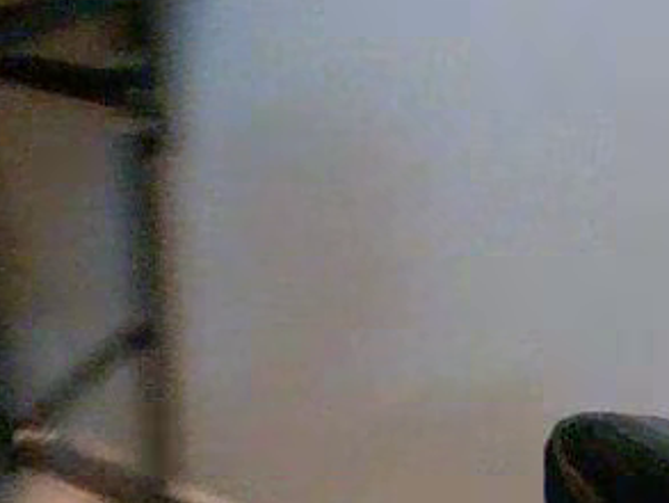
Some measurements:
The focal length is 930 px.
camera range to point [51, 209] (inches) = 32.0
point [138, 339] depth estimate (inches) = 32.3
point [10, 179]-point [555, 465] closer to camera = point [555, 465]
